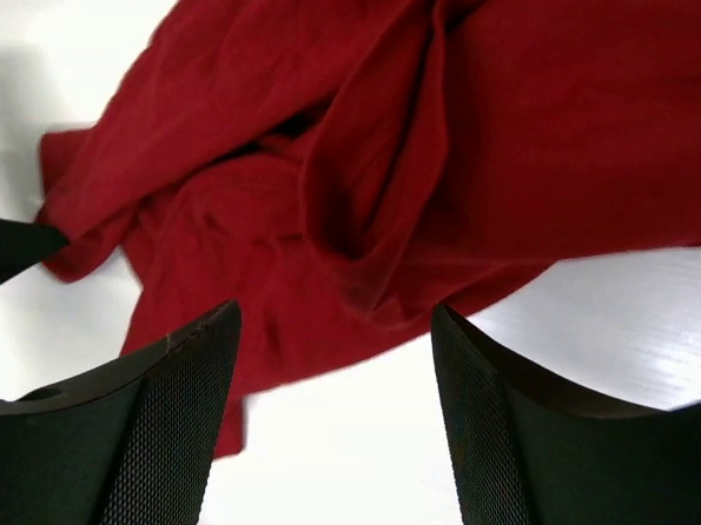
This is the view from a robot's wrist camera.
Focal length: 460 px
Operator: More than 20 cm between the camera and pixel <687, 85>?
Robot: No.
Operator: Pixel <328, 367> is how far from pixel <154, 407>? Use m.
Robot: Around 0.160 m.
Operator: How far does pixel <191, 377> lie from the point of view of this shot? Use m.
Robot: Around 0.107 m.
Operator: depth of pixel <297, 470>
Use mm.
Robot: That's 303 mm.
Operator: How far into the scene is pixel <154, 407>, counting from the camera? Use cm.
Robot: Somewhere near 8.8 cm.
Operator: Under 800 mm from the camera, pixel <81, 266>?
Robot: Yes.
